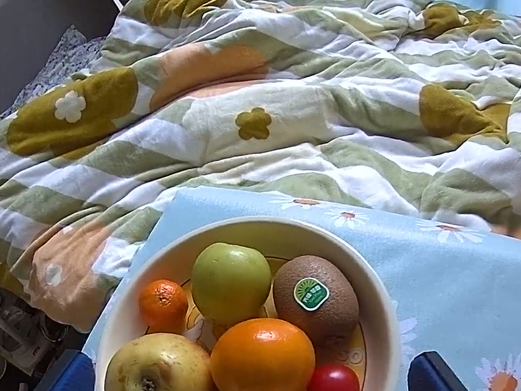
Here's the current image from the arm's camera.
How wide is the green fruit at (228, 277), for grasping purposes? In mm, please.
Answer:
Approx. 51 mm
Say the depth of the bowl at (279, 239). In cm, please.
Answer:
Approx. 26.7 cm
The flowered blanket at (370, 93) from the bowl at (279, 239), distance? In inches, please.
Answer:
Approx. 18.5 in
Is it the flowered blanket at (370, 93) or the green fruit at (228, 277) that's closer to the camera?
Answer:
The green fruit
